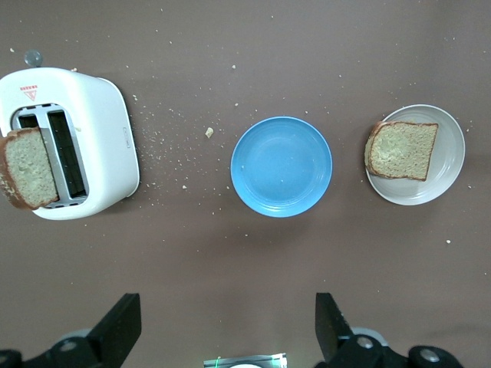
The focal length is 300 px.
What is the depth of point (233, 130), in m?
0.585
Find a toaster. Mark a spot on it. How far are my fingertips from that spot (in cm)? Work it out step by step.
Where the fingertips would meet: at (229, 299), depth ≈ 16.4 cm
Toaster: at (77, 109), depth ≈ 41.5 cm
Forward = object depth - fingertip depth = 41.5 - 16.4 = 25.1 cm
Right of the fingertips ≈ -23.0 cm
Down from the fingertips ≈ -17.2 cm
Distance = √(forward² + right² + down²) = √(25.1² + (-23.0)² + (-17.2)²) = 38.1 cm
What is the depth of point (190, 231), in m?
0.628
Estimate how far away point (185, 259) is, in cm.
64.1
